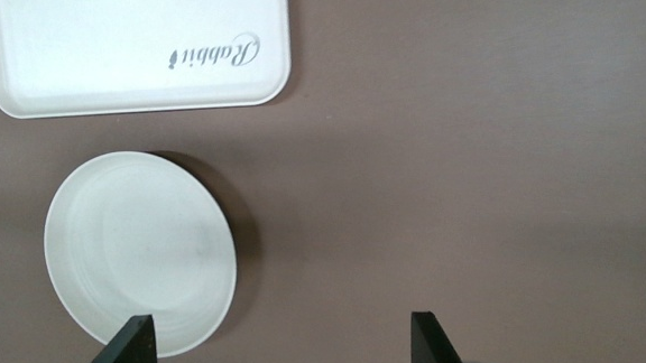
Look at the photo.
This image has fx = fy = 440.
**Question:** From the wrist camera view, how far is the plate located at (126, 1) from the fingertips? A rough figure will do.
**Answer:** Distance is 35 cm.

